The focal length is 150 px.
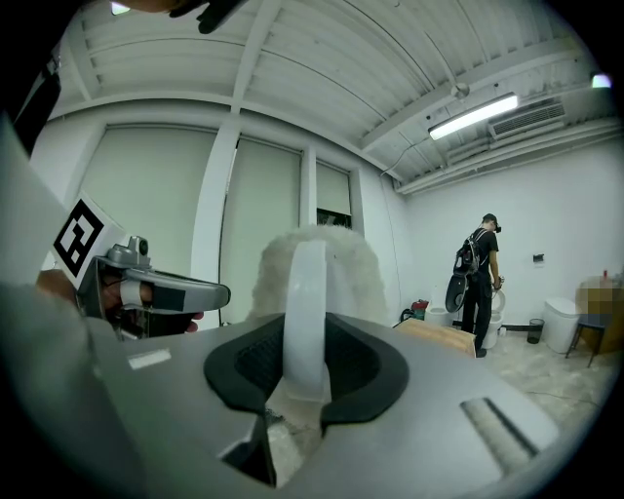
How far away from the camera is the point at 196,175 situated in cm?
109.8

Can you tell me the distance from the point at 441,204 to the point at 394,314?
2159 mm

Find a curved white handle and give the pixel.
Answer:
[304,310]

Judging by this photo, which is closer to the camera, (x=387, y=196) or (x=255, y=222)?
(x=255, y=222)

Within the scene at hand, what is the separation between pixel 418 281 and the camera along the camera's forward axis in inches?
94.82

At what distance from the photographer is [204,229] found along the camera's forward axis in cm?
101.2

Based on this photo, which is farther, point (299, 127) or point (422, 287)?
point (422, 287)

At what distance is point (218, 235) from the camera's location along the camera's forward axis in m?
1.072

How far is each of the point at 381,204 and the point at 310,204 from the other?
4.446ft

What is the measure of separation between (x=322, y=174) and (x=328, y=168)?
18.5 centimetres

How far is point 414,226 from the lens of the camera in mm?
2554

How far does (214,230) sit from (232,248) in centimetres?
25.6

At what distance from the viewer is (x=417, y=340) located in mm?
62

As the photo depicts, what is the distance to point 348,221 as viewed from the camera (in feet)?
6.946

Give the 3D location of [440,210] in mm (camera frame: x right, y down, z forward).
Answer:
(2362, -628, 2153)

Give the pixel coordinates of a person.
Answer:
(477, 273)

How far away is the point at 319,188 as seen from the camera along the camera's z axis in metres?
1.843

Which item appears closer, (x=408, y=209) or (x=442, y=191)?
(x=442, y=191)

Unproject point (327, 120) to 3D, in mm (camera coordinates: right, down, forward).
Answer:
(193, -1539, 1499)
